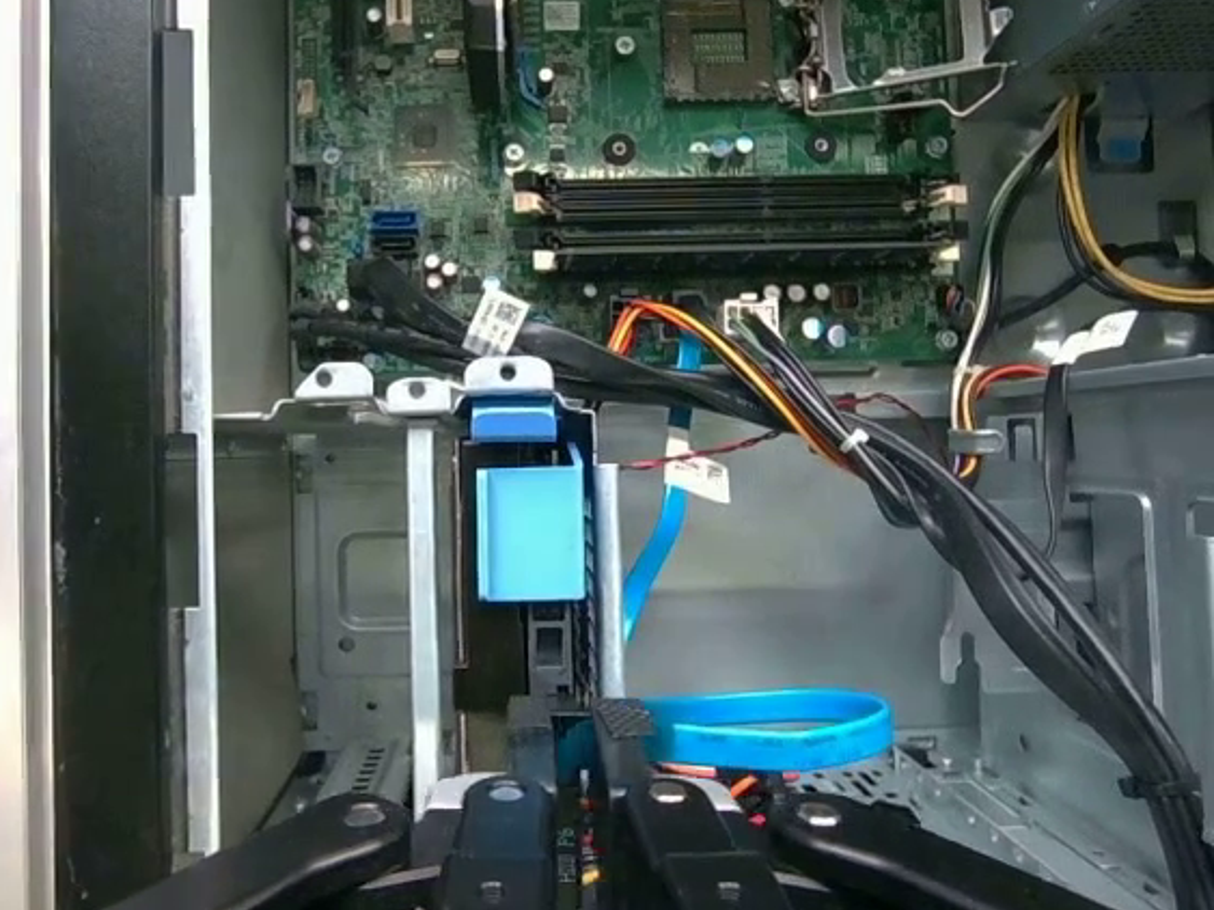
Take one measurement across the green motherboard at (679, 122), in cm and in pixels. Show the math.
Physical size ≈ 24.2 cm
Opposite edges: (292, 122), (952, 122)
Size in pixels = 952 − 292 = 660 px
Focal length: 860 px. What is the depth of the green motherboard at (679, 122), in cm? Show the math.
Distance from the camera = focal length × physical size ÷ size in pixels = 860 × 24.2 ÷ 660 = 31.5 cm
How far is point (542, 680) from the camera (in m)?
0.171
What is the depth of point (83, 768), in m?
0.148
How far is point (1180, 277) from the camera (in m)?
0.320
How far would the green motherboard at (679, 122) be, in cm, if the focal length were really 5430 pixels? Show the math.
Distance from the camera = focal length × physical size ÷ size in pixels = 5430 × 24.2 ÷ 660 = 199.1 cm
